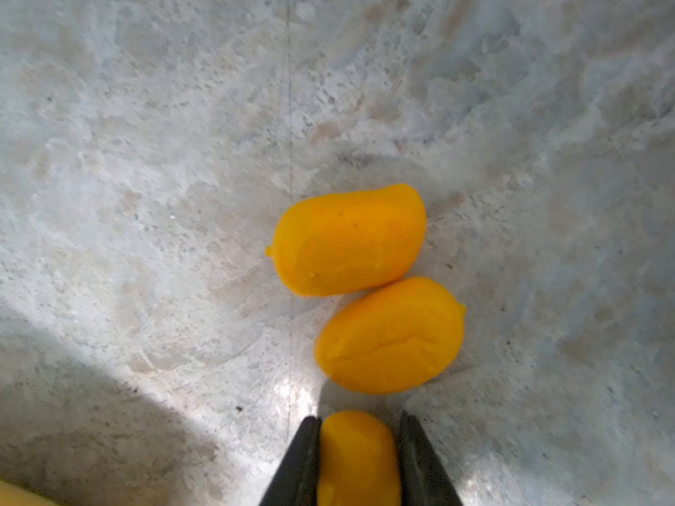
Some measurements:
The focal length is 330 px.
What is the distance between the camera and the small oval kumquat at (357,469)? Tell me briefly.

Roughly 7.7cm from the viewpoint.

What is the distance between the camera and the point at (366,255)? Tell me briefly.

Roughly 7.6cm from the viewpoint.

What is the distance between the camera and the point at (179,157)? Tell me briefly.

Roughly 10.3cm from the viewpoint.

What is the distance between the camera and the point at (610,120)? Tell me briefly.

Roughly 7.8cm from the viewpoint.

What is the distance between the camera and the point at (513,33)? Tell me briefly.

Roughly 8.1cm from the viewpoint.

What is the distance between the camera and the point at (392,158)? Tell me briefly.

Roughly 9.0cm from the viewpoint.

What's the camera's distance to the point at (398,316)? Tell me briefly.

Maybe 7.4cm.

